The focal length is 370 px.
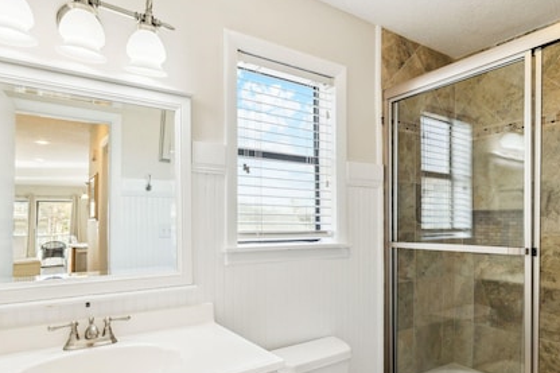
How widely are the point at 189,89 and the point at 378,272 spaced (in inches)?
53.6

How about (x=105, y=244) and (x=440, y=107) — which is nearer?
(x=105, y=244)

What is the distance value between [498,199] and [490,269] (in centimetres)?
34

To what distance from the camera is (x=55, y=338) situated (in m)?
1.18

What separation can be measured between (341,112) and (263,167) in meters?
0.54

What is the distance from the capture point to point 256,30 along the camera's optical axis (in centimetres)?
175

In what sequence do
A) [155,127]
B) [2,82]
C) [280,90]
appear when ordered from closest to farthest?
1. [2,82]
2. [155,127]
3. [280,90]

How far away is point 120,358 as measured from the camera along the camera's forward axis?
118 centimetres

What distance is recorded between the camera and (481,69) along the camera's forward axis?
1.76 meters

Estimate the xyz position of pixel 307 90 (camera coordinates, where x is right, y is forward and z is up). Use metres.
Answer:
(0.14, 1.93, 0.47)

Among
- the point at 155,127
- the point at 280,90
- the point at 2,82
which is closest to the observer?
the point at 2,82

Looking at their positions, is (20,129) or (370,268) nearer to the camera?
(20,129)

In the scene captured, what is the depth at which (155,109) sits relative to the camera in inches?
58.1

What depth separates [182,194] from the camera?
1.48m

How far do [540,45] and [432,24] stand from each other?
72 cm

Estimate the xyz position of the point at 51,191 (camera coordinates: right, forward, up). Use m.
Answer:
(-0.77, 1.29, -0.02)

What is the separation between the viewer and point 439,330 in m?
2.05

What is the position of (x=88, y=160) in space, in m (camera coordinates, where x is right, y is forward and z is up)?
(-0.68, 1.36, 0.08)

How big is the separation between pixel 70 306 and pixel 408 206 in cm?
168

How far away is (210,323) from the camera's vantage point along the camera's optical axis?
1438mm

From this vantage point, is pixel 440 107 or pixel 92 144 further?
pixel 440 107

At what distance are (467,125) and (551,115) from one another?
1.42 feet

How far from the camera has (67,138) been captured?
1.34 meters
